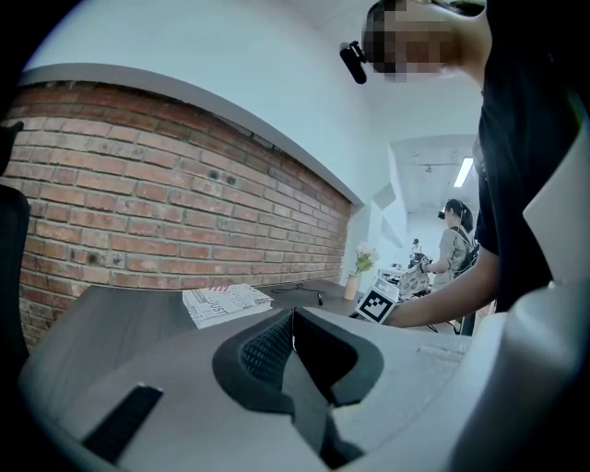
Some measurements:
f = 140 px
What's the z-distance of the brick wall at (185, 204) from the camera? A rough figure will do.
41 cm.
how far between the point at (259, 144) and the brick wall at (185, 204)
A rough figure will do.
42 cm.
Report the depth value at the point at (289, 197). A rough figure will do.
73 cm.
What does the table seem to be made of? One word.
Wood
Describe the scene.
A dark gripper reaches over a grey-brown table next to a red brick wall, with a flat item covered in newspaper-like print and a small vase of flowers on the table. A person in a dark top stands close on the right, near a black-and-white square marker. Other people are in the bright room behind.
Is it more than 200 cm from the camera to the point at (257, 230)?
No.
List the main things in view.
Table, gripper, printed packet, flowers in a vase, marker cube, people, wall
